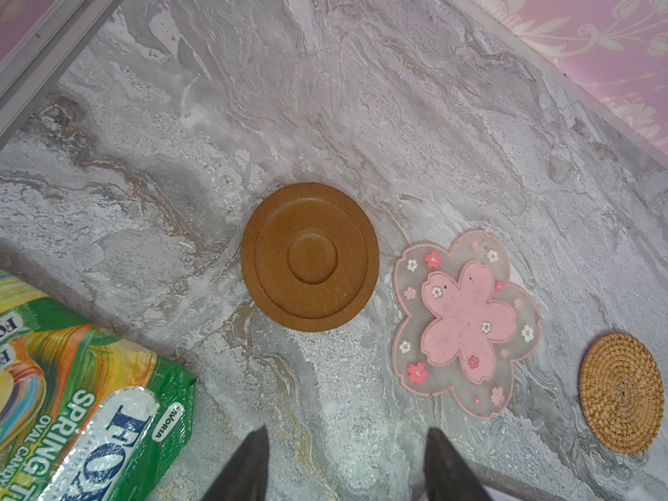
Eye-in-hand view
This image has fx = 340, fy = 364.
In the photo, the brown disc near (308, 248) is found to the left of the gripper.
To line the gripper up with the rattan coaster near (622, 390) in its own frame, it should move 27 cm to the right and 18 cm down.
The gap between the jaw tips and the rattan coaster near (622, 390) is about 37 cm.
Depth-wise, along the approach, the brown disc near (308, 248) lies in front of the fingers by 18 cm.
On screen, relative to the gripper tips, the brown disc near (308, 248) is higher.
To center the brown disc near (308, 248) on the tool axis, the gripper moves 3 cm to the left and 3 cm down.
